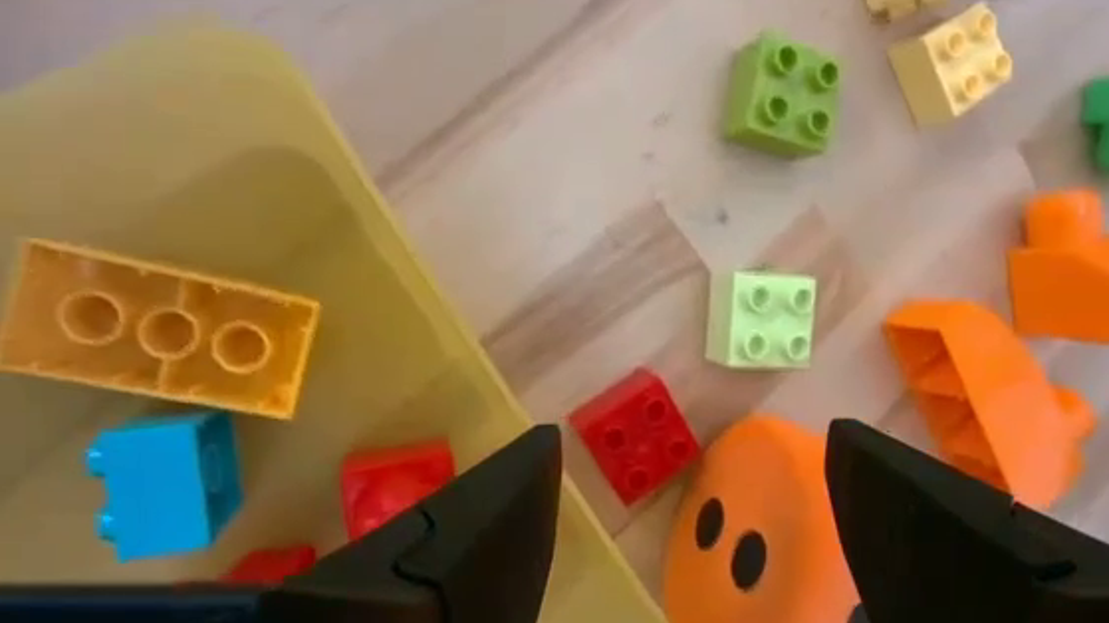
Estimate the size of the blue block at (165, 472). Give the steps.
True span ≈ 3.4 cm
Edges: (158, 417), (176, 554)
Span in the image = √((176 − 158)² + (554 − 417)²) = 138 px
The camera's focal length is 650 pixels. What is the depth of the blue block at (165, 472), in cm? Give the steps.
Distance = focal length × true span ÷ span in the image = 650 × 3.4 ÷ 138 = 16.0 cm
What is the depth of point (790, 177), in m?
0.236
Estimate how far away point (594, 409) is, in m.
0.211
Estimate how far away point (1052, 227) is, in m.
0.255
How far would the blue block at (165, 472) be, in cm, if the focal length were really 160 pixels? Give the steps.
Distance = focal length × true span ÷ span in the image = 160 × 3.4 ÷ 138 = 3.9 cm
